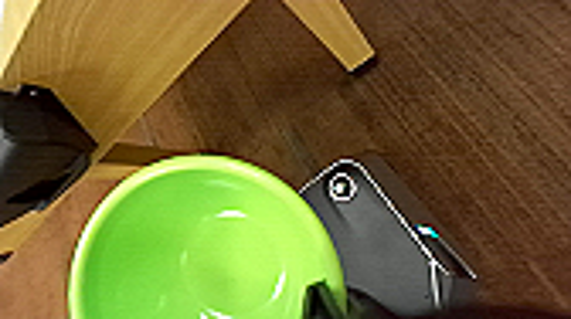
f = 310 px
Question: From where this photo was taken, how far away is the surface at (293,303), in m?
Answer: Close to 0.153 metres.

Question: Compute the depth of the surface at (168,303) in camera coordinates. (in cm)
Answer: 15.3 centimetres.

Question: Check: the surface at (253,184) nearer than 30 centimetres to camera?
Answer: yes

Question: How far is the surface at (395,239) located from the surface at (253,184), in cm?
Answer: 45.9 centimetres or so.

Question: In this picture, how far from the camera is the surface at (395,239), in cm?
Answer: The depth is 53.6 centimetres.

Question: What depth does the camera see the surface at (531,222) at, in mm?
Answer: The depth is 681 millimetres.

